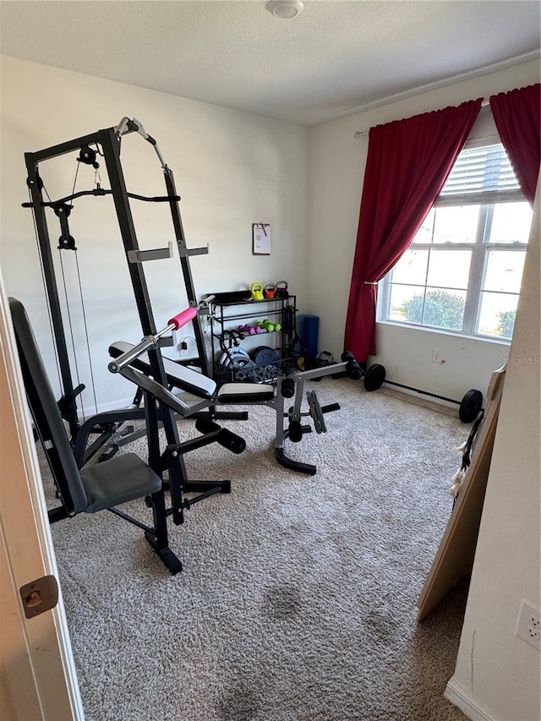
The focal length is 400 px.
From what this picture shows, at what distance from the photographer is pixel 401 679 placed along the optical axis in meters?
1.32

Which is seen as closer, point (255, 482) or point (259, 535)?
point (259, 535)

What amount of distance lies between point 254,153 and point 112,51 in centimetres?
159

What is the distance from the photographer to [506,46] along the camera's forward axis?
2477 millimetres

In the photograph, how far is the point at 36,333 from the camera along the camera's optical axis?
3.01 metres

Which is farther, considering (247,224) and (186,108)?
(247,224)

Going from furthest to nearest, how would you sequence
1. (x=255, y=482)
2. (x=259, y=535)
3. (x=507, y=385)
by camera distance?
(x=255, y=482)
(x=259, y=535)
(x=507, y=385)

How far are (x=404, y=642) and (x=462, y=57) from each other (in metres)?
3.33

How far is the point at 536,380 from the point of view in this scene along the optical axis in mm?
927

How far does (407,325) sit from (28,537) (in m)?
3.65

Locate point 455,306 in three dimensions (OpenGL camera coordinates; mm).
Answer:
(1585, 464, -3434)

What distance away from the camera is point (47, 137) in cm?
282

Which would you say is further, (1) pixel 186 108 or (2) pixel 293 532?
(1) pixel 186 108

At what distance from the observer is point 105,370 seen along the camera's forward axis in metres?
3.41

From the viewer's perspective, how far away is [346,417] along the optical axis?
3.32 m

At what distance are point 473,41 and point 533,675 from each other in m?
3.12

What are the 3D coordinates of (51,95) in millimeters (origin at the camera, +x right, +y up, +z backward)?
(-1511, 1830, -2768)

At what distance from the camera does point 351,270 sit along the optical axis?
412 centimetres

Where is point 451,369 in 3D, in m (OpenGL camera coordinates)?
(1.57, -0.08, -3.46)

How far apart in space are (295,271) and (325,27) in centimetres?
239

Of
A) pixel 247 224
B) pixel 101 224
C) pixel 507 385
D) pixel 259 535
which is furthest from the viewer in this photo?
pixel 247 224

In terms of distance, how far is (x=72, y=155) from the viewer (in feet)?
9.63

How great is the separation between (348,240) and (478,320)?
4.93ft
